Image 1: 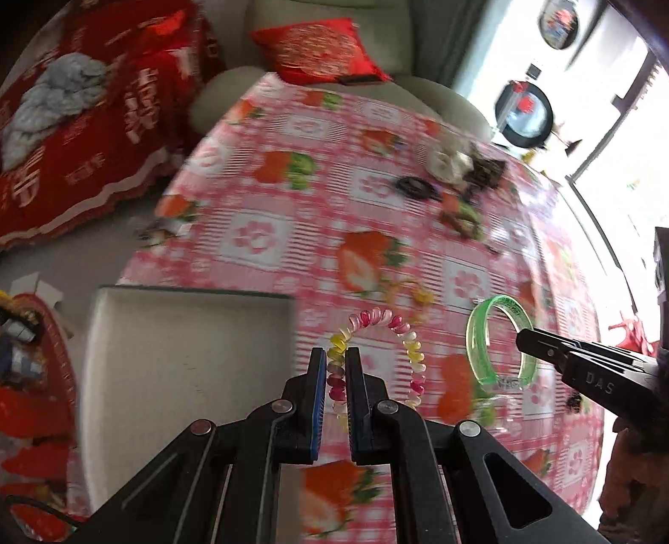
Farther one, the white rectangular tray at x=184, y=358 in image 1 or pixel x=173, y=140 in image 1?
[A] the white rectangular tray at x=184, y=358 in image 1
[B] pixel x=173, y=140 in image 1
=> [B]
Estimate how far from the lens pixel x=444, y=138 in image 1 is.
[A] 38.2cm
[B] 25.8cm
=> [A]
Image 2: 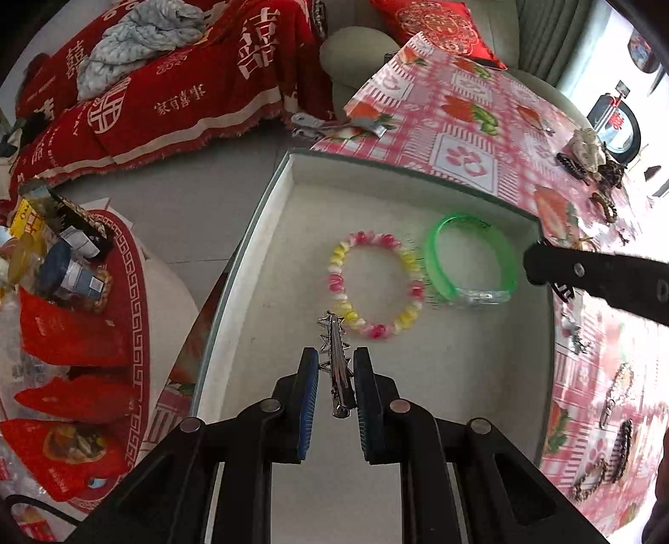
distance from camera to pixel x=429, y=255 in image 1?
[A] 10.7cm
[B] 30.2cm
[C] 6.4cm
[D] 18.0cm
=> [B]
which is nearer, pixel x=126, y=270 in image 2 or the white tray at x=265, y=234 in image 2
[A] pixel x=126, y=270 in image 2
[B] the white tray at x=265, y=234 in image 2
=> [B]
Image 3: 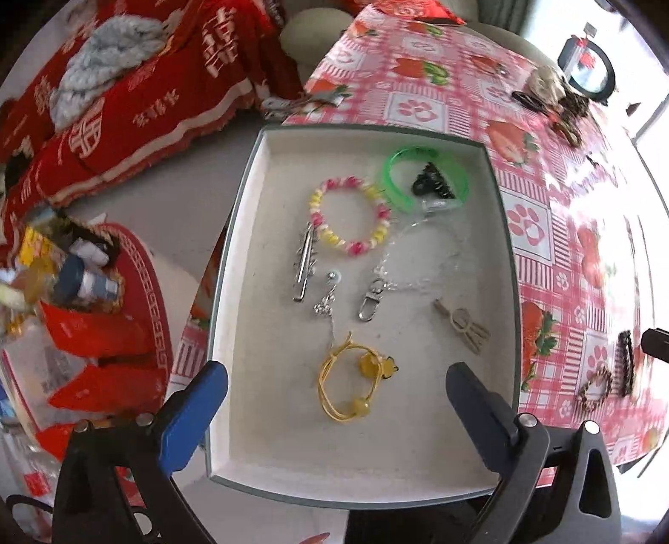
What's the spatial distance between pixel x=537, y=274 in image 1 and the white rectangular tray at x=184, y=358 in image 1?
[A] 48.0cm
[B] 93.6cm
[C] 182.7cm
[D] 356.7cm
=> [A]
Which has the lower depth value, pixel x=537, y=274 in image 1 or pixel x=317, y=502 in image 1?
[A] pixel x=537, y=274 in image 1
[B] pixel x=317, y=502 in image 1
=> [B]
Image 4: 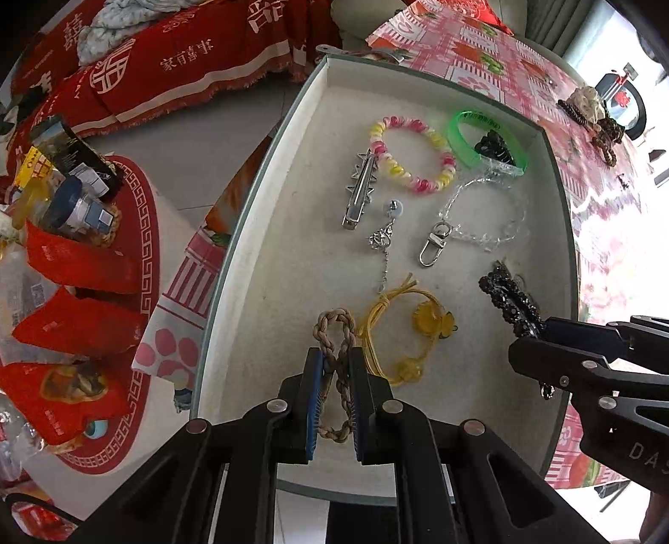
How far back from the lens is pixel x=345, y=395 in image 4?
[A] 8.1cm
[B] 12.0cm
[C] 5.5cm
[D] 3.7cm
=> [B]
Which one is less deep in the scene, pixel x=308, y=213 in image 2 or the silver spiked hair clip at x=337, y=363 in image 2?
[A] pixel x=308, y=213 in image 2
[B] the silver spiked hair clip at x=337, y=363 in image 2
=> [B]
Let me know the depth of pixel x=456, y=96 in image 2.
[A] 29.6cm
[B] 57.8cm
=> [A]
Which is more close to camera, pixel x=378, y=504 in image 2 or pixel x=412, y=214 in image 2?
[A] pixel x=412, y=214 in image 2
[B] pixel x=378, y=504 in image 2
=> [B]
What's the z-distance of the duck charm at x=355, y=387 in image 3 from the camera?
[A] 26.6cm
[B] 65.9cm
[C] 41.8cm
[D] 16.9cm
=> [D]
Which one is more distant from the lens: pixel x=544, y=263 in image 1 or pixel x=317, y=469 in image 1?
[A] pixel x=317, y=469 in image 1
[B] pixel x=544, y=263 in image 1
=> [B]
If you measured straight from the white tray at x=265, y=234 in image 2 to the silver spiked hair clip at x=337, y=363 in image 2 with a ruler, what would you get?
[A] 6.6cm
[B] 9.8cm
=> [B]
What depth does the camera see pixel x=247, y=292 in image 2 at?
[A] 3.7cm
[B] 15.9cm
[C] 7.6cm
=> [B]
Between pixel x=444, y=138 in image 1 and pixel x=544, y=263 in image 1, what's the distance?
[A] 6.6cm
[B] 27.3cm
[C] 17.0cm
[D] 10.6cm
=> [B]
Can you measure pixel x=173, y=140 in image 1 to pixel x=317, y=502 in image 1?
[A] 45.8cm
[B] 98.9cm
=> [B]
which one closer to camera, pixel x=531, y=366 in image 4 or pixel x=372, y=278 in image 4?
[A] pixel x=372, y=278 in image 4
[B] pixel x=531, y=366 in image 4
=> [B]
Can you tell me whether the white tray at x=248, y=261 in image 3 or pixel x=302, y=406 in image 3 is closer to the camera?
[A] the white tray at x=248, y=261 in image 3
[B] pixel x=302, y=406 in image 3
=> [B]
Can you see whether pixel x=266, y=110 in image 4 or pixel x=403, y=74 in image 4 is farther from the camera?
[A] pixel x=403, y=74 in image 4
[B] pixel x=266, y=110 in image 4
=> [B]
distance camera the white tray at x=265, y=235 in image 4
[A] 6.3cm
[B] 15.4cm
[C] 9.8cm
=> [B]
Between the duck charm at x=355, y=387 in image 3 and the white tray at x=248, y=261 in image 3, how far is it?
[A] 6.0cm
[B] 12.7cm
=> [B]
